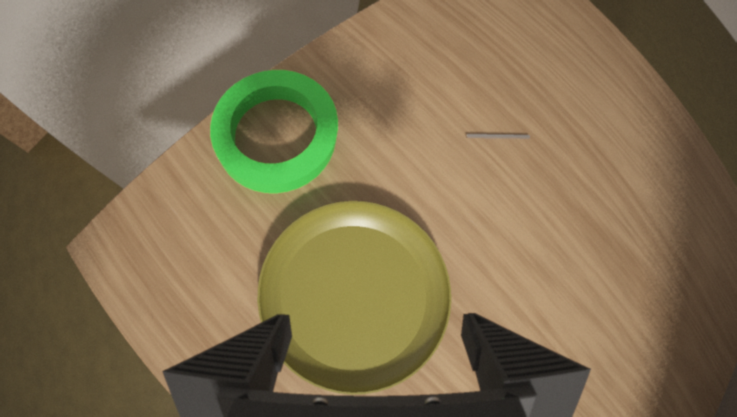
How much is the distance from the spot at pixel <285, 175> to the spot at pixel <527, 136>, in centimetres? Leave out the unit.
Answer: 25.0
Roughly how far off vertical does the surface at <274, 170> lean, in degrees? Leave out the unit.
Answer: 90
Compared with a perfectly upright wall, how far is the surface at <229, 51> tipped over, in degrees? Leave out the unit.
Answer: 0
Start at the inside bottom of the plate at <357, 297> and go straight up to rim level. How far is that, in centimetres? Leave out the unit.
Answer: 1.6
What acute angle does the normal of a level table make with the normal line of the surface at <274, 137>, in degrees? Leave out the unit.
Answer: 0
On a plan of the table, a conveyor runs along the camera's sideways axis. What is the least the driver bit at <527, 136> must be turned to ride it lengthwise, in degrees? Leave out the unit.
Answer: 6
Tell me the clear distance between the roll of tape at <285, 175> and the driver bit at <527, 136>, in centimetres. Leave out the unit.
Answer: 12.8
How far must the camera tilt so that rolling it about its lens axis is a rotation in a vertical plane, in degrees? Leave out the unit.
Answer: 73
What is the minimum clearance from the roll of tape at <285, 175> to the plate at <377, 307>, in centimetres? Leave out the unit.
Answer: 2.8
